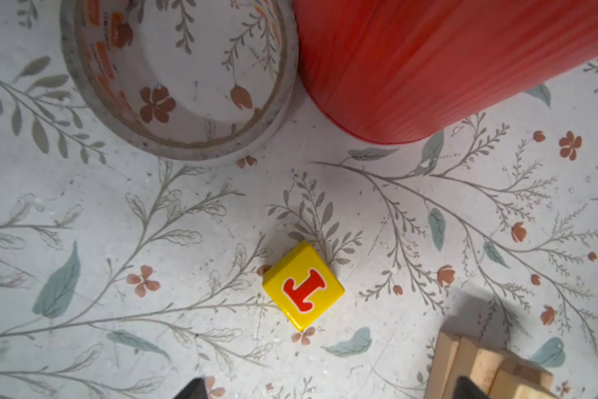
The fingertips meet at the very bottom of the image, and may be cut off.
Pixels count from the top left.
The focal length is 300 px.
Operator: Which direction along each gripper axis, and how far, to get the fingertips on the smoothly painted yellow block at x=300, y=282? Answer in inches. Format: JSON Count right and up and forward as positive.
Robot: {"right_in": -0.5, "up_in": 0.0, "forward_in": 2.1}
